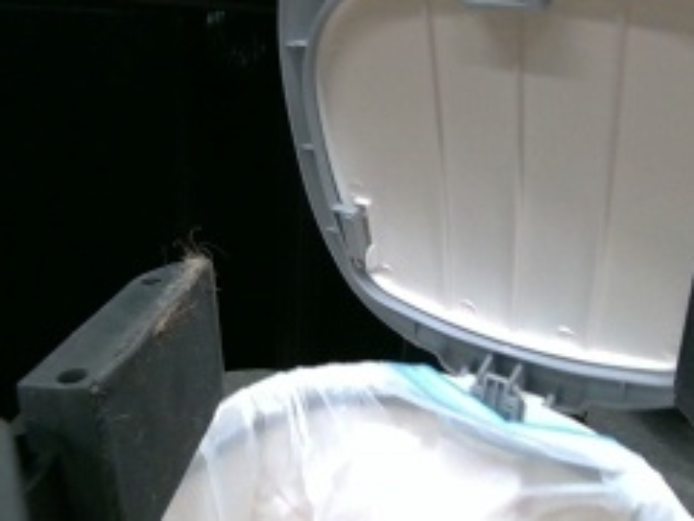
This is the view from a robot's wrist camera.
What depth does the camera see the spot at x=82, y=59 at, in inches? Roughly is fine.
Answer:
Close to 39 in.
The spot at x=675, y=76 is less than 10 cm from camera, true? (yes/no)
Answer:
no
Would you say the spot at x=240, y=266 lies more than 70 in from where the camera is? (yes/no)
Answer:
no
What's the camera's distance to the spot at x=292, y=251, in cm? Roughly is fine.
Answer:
149 cm from the camera.
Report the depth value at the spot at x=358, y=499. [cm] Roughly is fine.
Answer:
Its depth is about 28 cm.
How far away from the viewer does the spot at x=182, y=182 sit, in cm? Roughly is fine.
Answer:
It's 121 cm away.
